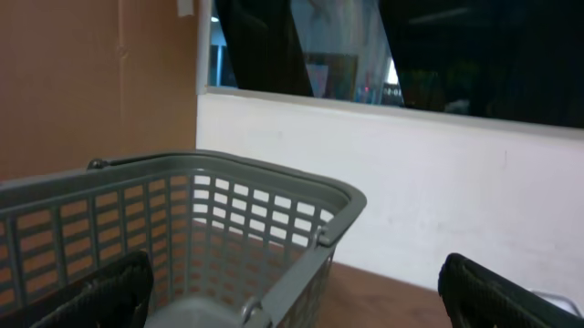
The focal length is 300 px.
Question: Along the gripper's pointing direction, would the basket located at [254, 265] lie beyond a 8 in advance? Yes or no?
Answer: yes

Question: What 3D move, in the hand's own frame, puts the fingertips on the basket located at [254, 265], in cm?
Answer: left by 5.9, down by 25.4, forward by 25.6

